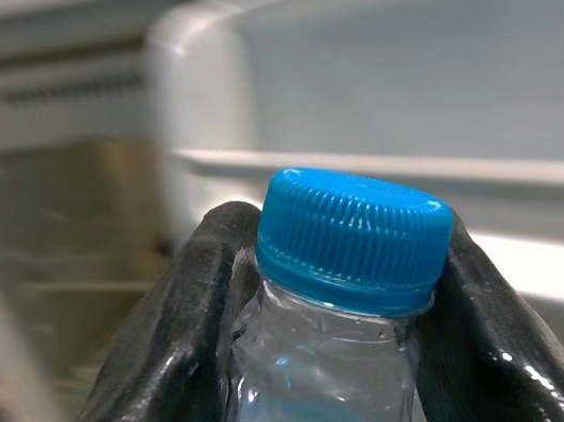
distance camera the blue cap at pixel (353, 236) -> about 6.2 centimetres
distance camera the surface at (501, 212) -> about 16.2 centimetres
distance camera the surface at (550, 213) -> about 15.1 centimetres
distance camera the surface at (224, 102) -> about 27.4 centimetres
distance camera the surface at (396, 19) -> about 22.4 centimetres
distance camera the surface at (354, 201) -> about 6.3 centimetres
